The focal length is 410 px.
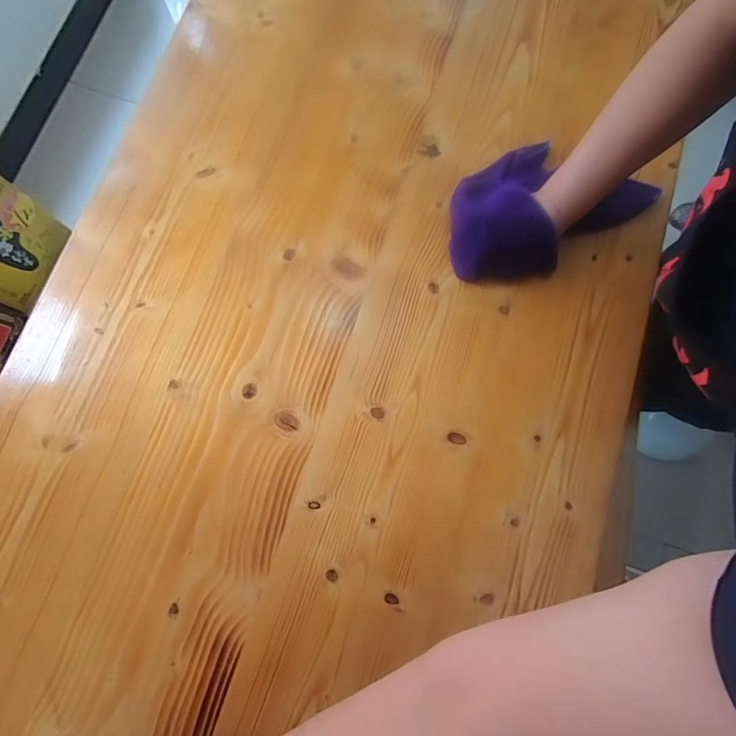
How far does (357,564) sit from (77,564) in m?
0.29

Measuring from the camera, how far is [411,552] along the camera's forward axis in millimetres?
434

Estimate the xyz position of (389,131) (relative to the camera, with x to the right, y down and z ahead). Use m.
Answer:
(0.027, -0.302, 0.520)

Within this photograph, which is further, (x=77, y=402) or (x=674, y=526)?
(x=674, y=526)

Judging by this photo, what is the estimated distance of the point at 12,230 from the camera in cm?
110.0

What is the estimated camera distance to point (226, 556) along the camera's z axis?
0.42 metres

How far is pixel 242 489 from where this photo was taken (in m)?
0.44

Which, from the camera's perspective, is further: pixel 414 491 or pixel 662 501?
pixel 662 501

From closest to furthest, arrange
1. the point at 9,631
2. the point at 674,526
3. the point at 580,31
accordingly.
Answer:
1. the point at 9,631
2. the point at 580,31
3. the point at 674,526

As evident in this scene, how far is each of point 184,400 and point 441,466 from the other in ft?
0.96

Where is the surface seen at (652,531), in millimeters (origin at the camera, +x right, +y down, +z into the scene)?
(816, 467, 1170)

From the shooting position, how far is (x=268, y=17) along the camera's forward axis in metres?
0.55

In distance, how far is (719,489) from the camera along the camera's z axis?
1.12 meters

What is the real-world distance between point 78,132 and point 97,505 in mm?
1755

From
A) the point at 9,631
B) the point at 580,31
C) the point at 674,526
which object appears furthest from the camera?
the point at 674,526

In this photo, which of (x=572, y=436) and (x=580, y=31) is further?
(x=580, y=31)

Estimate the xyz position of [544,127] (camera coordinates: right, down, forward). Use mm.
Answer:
(225, -307, 521)

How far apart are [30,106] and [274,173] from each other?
1575mm

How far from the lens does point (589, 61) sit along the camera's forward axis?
0.54m

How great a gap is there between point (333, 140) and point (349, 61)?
0.12 m

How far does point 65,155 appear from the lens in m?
1.60

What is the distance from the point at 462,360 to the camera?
47.2cm

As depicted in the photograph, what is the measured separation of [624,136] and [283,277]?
1.205 feet
